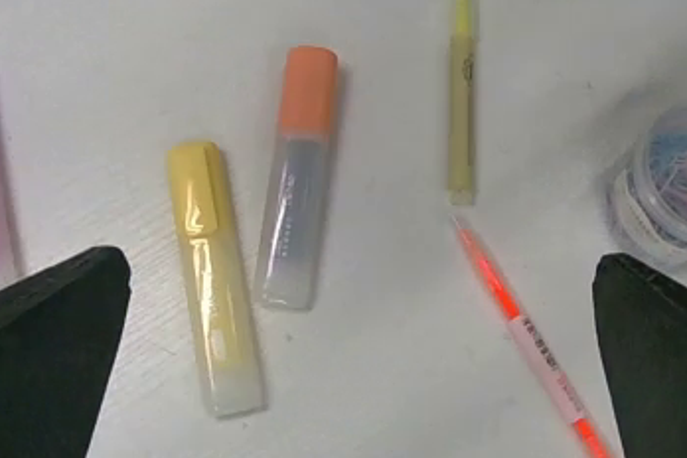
> Along its longest axis, how long is the yellow highlighter @ x=228, y=364 in centimeters?
~11.5 cm
> Tell me how wide the yellow highlighter @ x=228, y=364 is. Measure in centimeters.
~2.3 cm
> distance the yellow highlighter @ x=228, y=364 and the thin orange pen @ x=535, y=352
Measure in centimeters.
~12.9 cm
> i need the depth for the yellow highlighter @ x=228, y=364
Measure in centimeters.
~31.1 cm
